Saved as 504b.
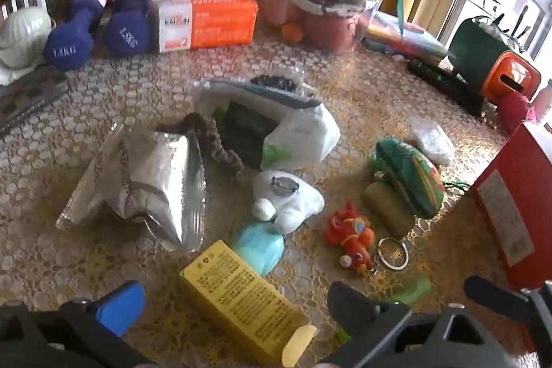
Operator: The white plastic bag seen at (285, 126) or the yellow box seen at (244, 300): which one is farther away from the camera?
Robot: The white plastic bag, I'd say.
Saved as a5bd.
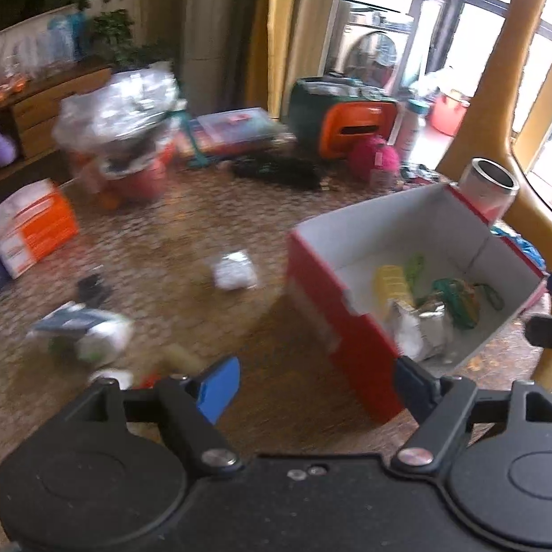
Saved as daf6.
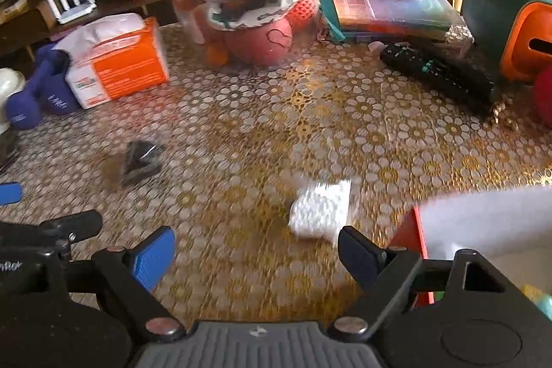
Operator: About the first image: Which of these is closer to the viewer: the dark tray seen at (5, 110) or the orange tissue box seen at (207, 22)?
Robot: Closer: the dark tray
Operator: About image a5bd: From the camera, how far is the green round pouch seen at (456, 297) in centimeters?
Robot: Somewhere near 41.2 centimeters.
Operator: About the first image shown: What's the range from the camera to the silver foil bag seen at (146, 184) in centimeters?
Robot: Looks like 17.6 centimeters.
